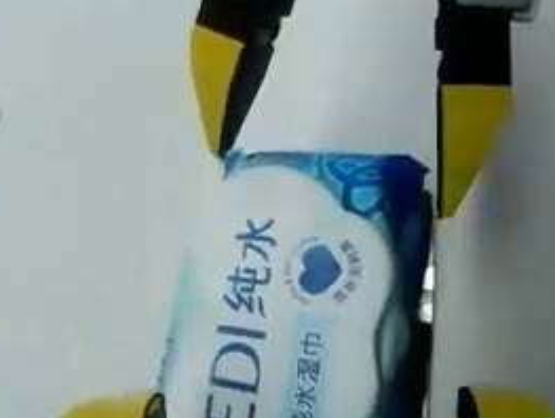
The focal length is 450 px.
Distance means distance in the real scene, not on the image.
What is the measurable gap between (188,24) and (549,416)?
335 millimetres

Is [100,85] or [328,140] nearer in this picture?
[328,140]

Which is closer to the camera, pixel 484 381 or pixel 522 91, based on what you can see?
pixel 484 381

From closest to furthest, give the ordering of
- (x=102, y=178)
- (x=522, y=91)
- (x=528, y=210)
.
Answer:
(x=528, y=210) < (x=522, y=91) < (x=102, y=178)

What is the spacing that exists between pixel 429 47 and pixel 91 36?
0.279 metres

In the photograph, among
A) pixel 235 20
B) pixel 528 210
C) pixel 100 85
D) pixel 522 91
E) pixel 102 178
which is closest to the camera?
pixel 235 20

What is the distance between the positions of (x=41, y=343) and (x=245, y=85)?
0.657 feet

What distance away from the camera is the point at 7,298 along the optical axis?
0.833ft

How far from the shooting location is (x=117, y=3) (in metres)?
0.365

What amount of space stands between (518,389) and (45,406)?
0.822 feet

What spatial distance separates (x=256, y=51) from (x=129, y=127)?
0.175 metres

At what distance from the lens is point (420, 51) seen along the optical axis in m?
0.262

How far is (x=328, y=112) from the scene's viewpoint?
0.256 m

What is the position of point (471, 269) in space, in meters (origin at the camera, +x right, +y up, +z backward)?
(0.093, -0.029, -0.200)

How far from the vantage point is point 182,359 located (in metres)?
0.149

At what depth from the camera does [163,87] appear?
0.974 ft

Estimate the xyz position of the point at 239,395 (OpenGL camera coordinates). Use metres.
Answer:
(-0.013, -0.061, -0.138)

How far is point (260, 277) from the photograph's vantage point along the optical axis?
0.491 ft

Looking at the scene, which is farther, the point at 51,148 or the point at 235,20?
the point at 51,148

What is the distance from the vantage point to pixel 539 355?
0.571ft

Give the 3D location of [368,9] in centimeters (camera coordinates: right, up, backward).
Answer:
(6.2, 14.0, -28.7)

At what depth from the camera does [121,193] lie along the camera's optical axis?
266 mm

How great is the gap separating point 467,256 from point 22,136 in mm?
330
